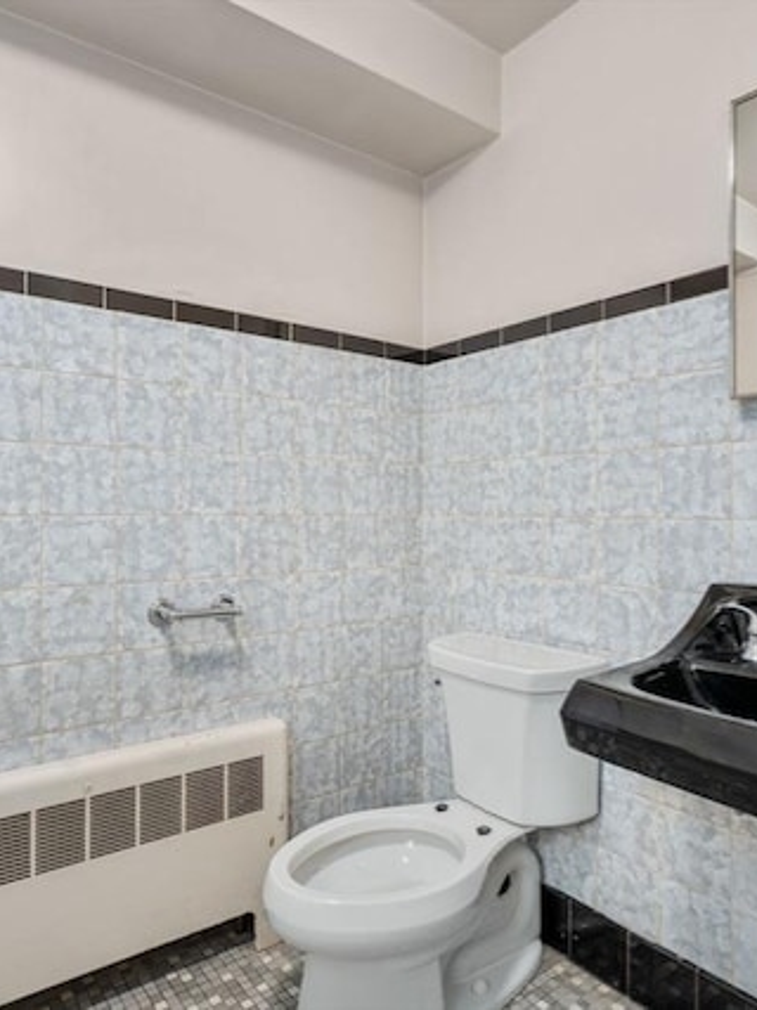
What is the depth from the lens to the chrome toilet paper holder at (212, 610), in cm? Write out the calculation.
Edges: (147, 615), (242, 609)
Physical span across the view ≈ 23.1 cm
Span in the image = √((242 - 147)² + (615 - 609)²) = 95 px
Focal length ≈ 710 px
Depth = focal length × physical span / span in the image = 710 × 23.1 / 95 = 172.6 cm
